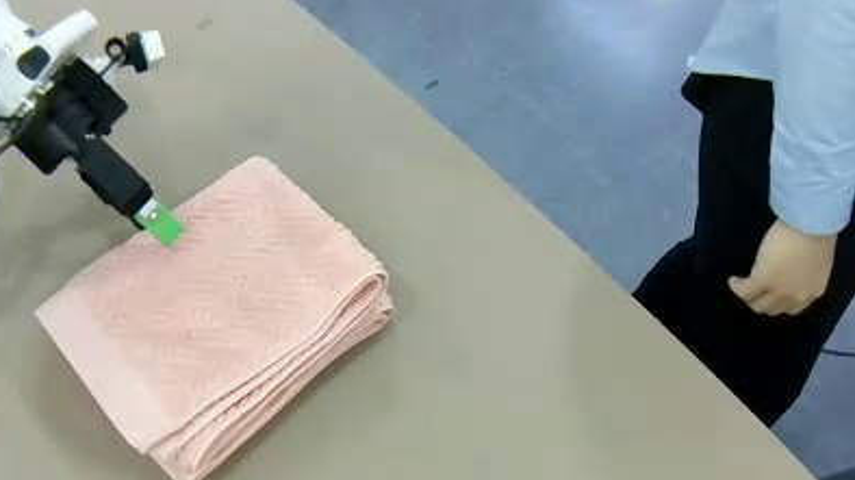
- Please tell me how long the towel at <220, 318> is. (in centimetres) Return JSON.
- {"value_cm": 25}
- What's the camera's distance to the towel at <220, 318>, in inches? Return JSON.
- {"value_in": 24}
